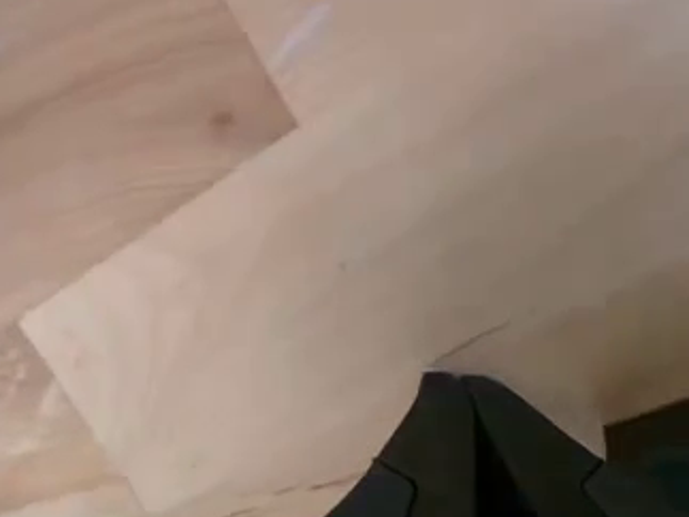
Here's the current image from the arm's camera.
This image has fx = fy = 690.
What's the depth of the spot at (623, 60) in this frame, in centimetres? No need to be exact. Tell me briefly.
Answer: The distance between the lens and the spot at (623, 60) is 9 cm.
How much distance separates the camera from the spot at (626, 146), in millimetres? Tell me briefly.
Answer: The camera is separated from the spot at (626, 146) by 93 mm.
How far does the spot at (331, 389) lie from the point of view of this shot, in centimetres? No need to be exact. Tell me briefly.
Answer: Relative to the camera, the spot at (331, 389) sits at a depth of 11 cm.
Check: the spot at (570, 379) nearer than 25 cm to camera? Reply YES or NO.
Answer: YES.
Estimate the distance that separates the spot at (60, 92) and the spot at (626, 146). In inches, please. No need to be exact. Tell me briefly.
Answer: Straight-line distance, the spot at (60, 92) to the spot at (626, 146): 3 in.
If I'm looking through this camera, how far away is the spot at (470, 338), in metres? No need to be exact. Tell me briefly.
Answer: The range from the camera to the spot at (470, 338) is 0.10 m.
